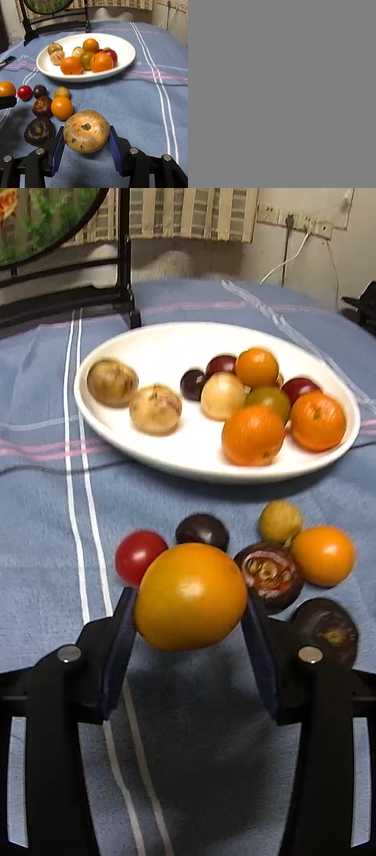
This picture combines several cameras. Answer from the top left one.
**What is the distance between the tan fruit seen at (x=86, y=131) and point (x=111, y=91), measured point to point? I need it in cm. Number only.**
12.2

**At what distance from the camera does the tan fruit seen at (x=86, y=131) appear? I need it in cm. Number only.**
9.9

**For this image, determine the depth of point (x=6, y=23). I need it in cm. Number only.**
105.3

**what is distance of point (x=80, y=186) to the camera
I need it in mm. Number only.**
106

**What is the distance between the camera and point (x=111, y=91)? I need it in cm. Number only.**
20.9

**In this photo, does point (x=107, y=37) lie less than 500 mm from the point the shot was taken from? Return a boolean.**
True

